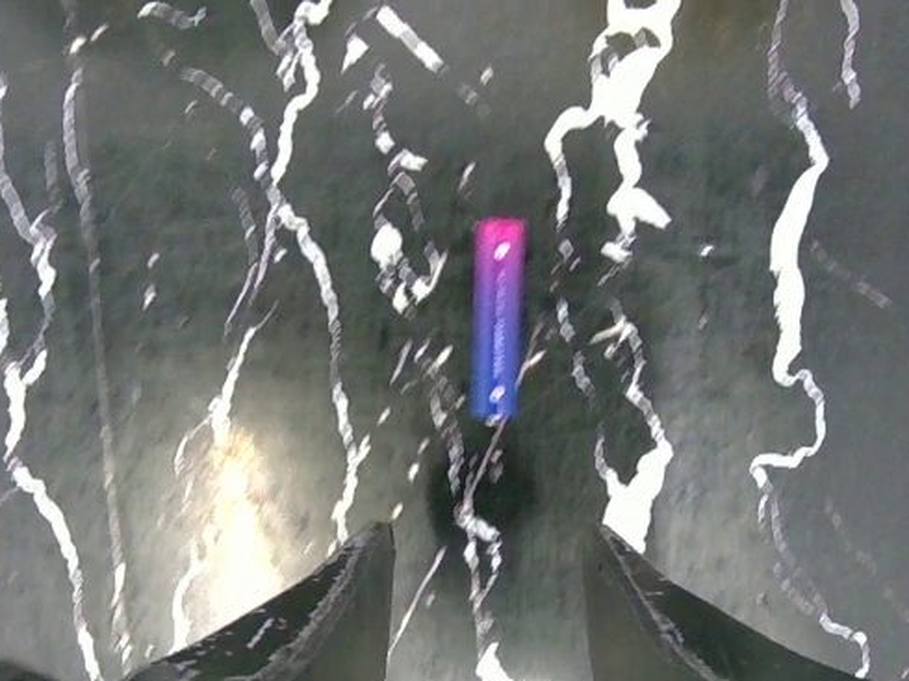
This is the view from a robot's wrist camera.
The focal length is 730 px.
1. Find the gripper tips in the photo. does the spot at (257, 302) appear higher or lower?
higher
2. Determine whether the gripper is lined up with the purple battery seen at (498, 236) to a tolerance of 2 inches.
yes
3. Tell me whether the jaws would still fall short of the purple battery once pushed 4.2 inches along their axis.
no
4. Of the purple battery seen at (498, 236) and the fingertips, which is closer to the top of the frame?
the purple battery seen at (498, 236)
